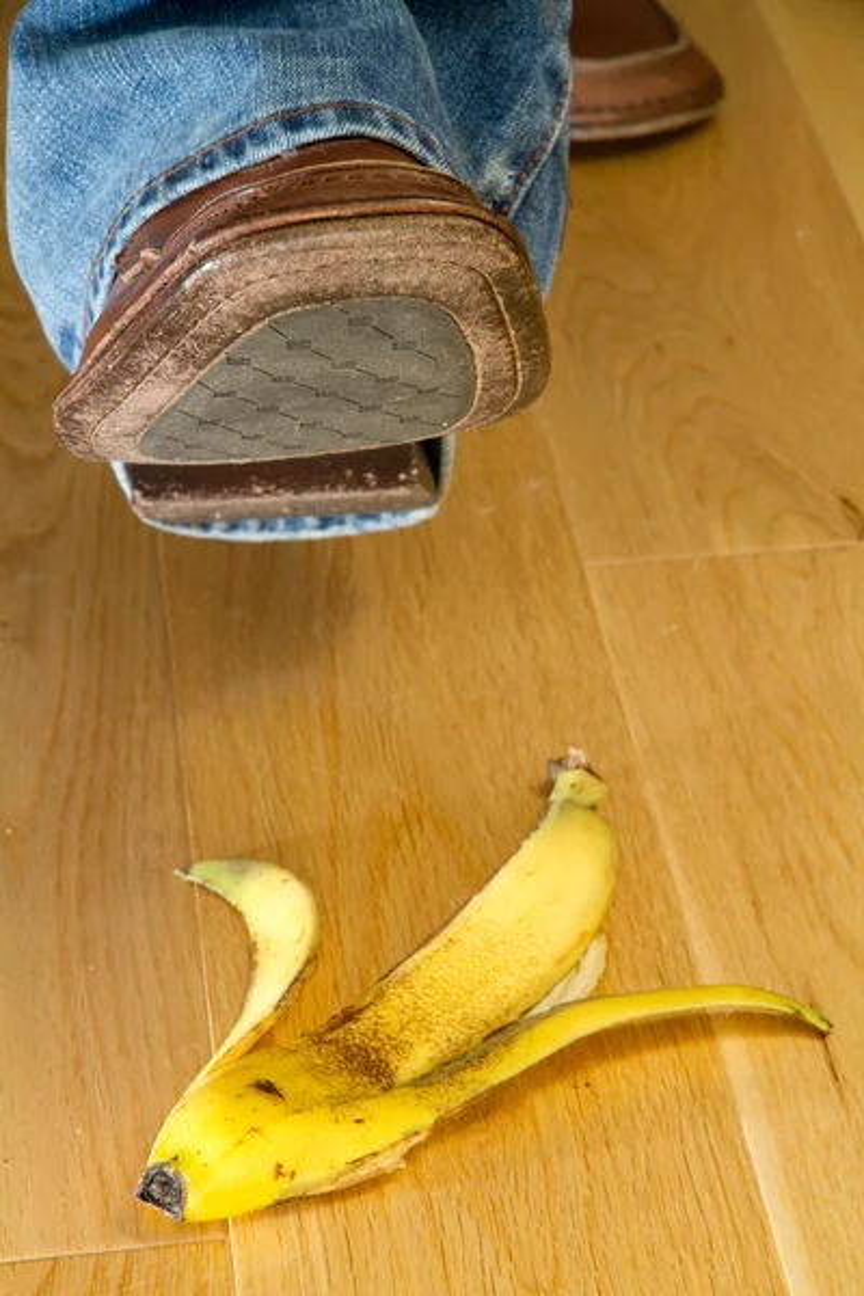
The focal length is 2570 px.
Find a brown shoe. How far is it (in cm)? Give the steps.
Pixel: (305, 327)
Edge pixels: (63, 392), (530, 266)
Size in pixels = sqrt((530 - 63)^2 + (392 - 266)^2) = 484 px
Real size: about 11.5 cm
Depth = focal length * real size / size in pixels = 2570 * 11.5 / 484 = 61.1 cm
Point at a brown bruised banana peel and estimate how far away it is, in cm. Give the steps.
Pixel: (409, 1024)
Edge pixels: (137, 1193), (610, 895)
Size in pixels = sqrt((610 - 137)^2 + (1193 - 895)^2) = 559 px
Real size: about 14.6 cm
Depth = focal length * real size / size in pixels = 2570 * 14.6 / 559 = 67.1 cm
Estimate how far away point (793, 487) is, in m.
0.881
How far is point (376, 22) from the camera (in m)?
0.650
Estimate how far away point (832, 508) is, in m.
0.874
